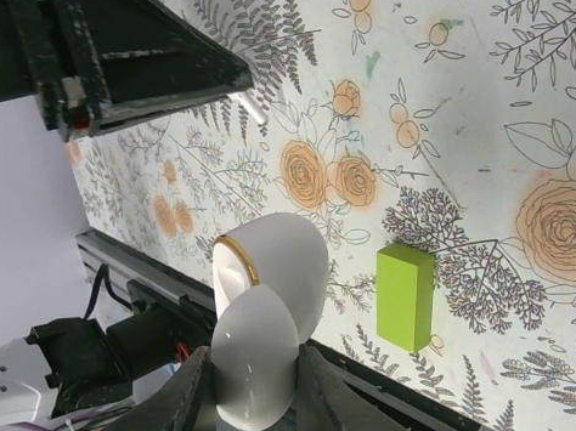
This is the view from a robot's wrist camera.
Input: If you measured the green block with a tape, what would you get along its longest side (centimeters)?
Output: About 5.2 cm.
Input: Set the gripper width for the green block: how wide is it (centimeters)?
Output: About 2.7 cm.
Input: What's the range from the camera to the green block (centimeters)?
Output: About 24.3 cm.
